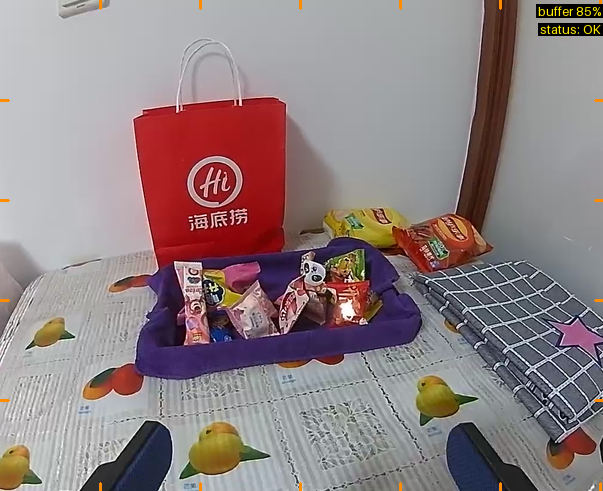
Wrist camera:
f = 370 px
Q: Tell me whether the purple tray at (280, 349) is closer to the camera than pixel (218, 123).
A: yes
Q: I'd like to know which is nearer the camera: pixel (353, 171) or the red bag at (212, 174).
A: the red bag at (212, 174)
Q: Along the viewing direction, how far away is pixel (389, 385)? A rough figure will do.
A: roughly 38 cm
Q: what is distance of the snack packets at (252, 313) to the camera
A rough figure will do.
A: roughly 42 cm
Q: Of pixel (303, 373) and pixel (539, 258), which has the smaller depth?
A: pixel (303, 373)
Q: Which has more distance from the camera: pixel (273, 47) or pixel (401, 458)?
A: pixel (273, 47)
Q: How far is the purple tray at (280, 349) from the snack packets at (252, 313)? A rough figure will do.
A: roughly 5 cm
